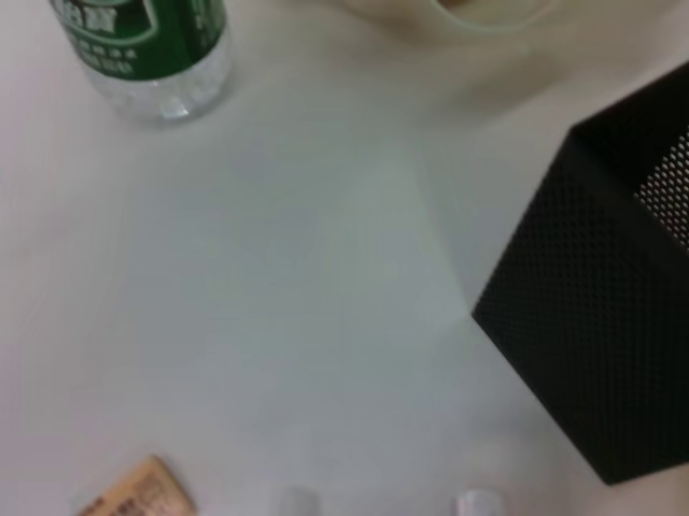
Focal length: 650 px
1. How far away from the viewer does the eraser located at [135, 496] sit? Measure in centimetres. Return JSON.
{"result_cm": 19.8}
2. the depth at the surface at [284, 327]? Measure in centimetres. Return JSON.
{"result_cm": 23.2}
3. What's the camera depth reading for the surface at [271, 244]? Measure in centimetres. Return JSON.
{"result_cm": 24.6}
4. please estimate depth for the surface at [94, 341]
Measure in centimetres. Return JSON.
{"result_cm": 22.9}
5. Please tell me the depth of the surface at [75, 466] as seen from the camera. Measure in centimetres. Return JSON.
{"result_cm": 21.2}
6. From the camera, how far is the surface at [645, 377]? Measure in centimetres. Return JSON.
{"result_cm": 16.1}
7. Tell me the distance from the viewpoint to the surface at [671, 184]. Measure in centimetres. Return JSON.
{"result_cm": 21.1}
